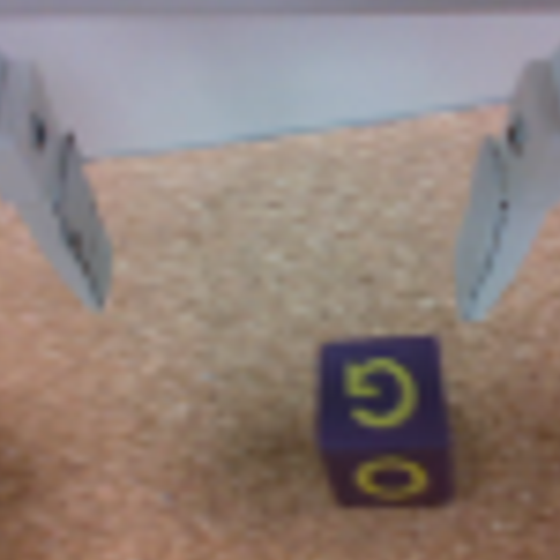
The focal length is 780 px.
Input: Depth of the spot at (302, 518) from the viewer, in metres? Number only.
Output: 0.228
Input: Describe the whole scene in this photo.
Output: A dark purple cube with yellow markings sits on a speckled tan surface. Two pale gripper fingers reach in from the left and right sides, wide apart. A plain whitish area runs along the top of the picture behind the tan surface.
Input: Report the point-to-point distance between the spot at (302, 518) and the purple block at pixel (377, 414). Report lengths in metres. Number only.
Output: 0.044
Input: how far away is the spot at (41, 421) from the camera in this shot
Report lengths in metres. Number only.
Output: 0.264
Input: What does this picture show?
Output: It shows an open gripper above a tan surface with a purple cube marked in yellow.
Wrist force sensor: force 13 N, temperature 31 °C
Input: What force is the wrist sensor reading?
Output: 13 N
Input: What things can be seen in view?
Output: A purple cube with yellow markings, two gripper fingers, a tan surface and a whitish area behind it.
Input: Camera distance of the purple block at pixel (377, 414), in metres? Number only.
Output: 0.206
